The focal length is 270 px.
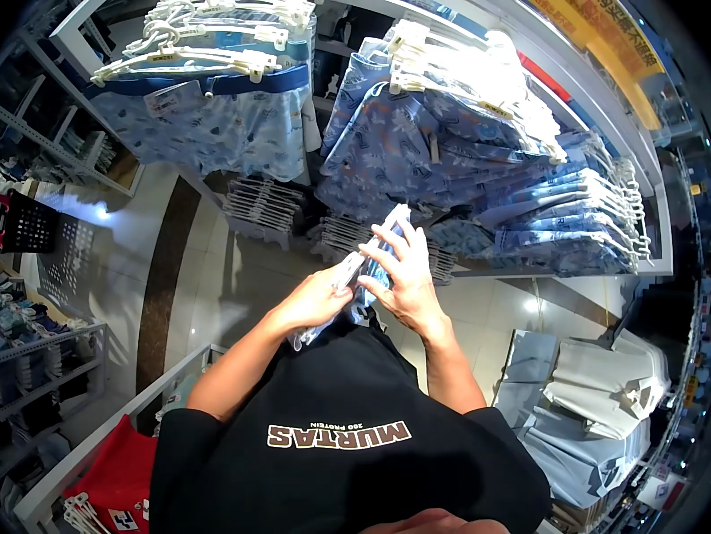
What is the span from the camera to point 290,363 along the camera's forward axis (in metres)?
0.384

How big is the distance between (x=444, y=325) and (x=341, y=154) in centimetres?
32.9

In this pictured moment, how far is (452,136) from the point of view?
14.70 inches

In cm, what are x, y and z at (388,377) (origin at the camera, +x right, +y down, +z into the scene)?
(5.1, 16.6, 38.7)

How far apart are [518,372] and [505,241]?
2.088 m

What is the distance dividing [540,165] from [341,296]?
380mm

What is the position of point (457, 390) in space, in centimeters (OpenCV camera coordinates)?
(16.3, 19.1, 37.6)

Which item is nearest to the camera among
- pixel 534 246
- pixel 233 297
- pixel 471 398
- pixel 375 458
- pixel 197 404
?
pixel 375 458

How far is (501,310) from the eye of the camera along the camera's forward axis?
199.7 centimetres

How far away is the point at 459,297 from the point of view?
2030 millimetres

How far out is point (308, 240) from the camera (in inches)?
54.63

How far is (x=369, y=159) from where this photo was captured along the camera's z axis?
47.6 cm

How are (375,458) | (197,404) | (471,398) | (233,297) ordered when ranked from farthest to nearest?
(233,297), (471,398), (197,404), (375,458)

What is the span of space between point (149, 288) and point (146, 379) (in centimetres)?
58.6

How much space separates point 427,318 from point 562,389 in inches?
64.69

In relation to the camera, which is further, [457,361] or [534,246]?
[534,246]

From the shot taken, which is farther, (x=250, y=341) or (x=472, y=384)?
(x=472, y=384)

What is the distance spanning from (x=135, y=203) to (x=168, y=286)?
2.270 feet

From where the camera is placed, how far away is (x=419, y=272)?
37.1 cm

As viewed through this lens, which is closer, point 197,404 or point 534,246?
point 197,404

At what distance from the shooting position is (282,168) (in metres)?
0.475

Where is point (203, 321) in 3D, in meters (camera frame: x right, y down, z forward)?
(-0.913, 0.317, 1.426)

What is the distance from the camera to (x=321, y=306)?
1.195ft
